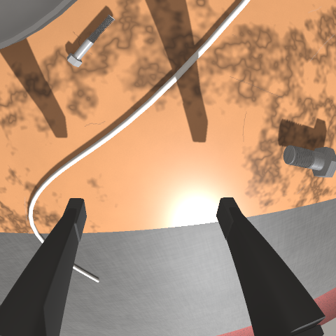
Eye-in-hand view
**Determine whether the point at (156, 206) is positioned farther from the camera than the bolt at (89, 43). (Y/N)**
Y

**How far apart are the point at (154, 196) and the bolt at (89, 43) in real space, point to point? Tell me briefly.**
About 0.126 m.

**I'm wondering how far the point at (156, 206) is from the point at (267, 21). Answer in a sentence.**
They're about 0.172 m apart.

**If I'm looking through this camera, how far away is the point at (108, 229)? Answer in a sentence.**
The point at (108, 229) sits about 0.196 m away.

